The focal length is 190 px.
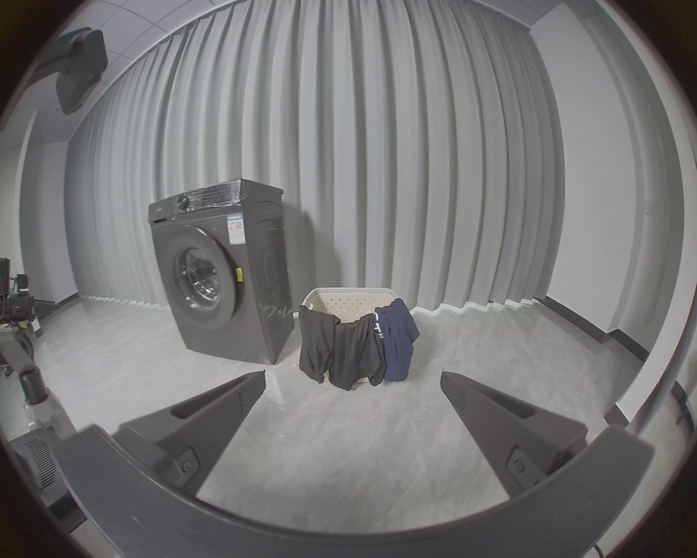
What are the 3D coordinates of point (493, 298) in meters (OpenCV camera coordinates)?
(1.179, 0.159, 1.314)

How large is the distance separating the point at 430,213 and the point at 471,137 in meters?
0.60

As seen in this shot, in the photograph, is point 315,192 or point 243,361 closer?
point 243,361

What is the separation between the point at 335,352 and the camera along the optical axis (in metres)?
0.65

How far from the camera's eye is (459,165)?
3.394 ft

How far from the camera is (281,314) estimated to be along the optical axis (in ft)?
3.19

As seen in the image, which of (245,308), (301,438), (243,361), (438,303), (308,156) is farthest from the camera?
(438,303)

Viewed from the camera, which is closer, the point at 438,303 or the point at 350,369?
the point at 350,369

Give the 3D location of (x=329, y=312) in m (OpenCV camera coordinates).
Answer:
(-0.093, 0.164, 0.913)

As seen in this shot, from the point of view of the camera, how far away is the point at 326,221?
115.7cm

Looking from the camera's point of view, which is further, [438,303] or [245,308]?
[438,303]

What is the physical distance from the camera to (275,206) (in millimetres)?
872

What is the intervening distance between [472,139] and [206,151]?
1.79 meters

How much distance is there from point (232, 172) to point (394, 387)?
1.53m

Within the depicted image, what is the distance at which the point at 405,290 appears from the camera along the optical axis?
4.145 ft

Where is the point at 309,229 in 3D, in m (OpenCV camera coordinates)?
(-0.250, -0.310, 1.158)

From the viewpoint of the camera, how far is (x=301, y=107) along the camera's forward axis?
0.92 m

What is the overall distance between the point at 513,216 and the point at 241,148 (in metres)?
1.97

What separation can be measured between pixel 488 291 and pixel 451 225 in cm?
60.4

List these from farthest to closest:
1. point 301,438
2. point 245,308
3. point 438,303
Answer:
point 438,303, point 245,308, point 301,438

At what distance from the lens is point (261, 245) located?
0.75 m

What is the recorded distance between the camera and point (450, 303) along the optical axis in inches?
52.66

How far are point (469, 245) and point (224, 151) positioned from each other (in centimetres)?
175.9
